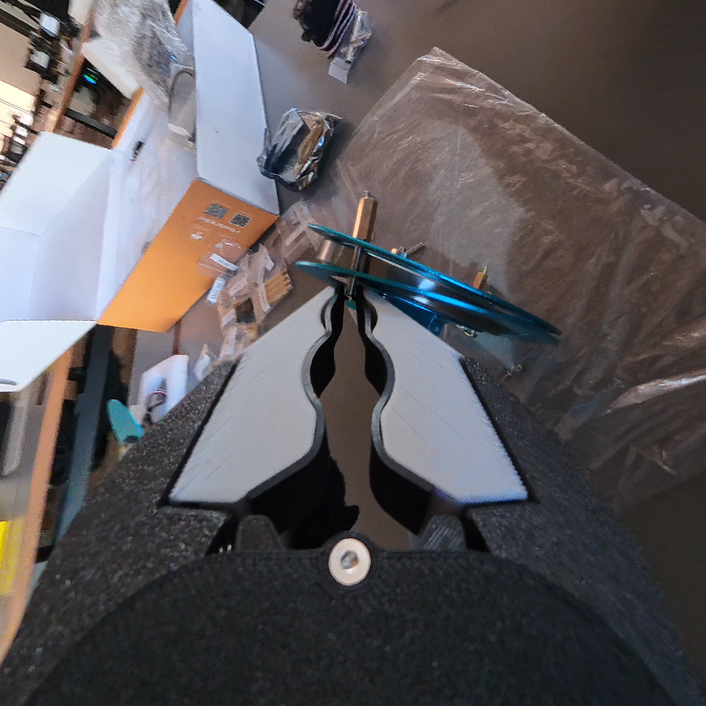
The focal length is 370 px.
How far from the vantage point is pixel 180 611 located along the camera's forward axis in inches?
1.96

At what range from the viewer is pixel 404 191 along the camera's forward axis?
26.1 centimetres

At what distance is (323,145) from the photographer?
0.314 m

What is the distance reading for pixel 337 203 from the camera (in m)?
0.308

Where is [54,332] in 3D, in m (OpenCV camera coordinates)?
(-0.387, -0.030, 0.479)

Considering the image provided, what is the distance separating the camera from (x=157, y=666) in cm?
4.6

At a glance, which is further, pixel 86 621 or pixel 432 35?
pixel 432 35

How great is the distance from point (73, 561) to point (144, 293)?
1.453 ft

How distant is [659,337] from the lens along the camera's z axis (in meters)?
0.158

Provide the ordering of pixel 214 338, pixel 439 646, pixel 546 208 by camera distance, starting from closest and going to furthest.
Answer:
1. pixel 439 646
2. pixel 546 208
3. pixel 214 338

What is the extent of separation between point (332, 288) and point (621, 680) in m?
0.108

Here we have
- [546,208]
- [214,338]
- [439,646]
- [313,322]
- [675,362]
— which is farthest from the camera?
[214,338]

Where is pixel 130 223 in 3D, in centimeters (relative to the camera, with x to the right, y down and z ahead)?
(-31.8, -19.0, 51.6)

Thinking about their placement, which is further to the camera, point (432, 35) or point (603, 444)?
point (432, 35)

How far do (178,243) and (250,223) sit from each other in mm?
77

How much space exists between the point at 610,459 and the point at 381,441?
0.474ft

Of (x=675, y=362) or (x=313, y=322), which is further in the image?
(x=675, y=362)

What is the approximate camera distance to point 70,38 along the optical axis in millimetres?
2744

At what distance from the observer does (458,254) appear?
22.7 cm

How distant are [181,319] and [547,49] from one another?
48.0 cm

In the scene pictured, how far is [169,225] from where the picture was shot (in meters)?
0.347

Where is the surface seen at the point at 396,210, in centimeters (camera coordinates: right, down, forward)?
(3.3, -10.7, 26.4)

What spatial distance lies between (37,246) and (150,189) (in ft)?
1.411
